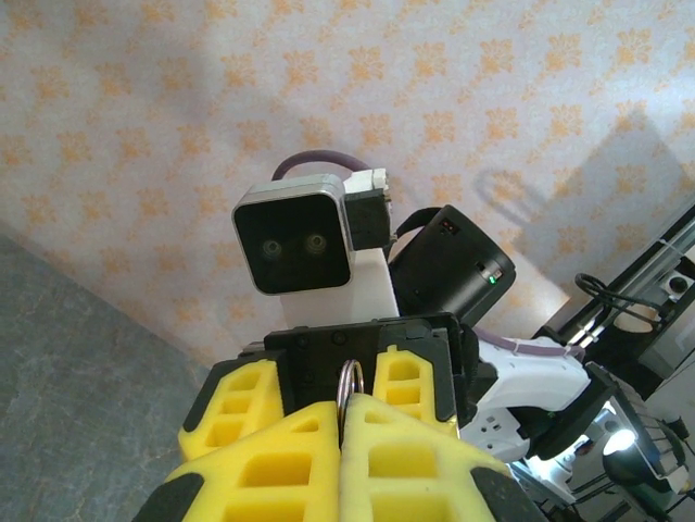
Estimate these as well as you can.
Input: Give the depth of the point at (384, 84) relative to the camera.
Output: 0.626 meters
Input: what depth is the point at (196, 451) at
Output: 0.122 meters
Input: Which is nearest the camera out of the point at (488, 440) and the point at (226, 211)?
Output: The point at (488, 440)
Input: how far away is the point at (196, 451) from the point at (500, 420)
Output: 0.401 meters
Input: Guess how far the point at (484, 400) is from the lens.
Output: 0.335 meters
Input: the depth at the point at (551, 150)?
Output: 0.649 meters
Input: What distance is there between the point at (384, 84) and the point at (551, 150)?
Output: 0.273 meters
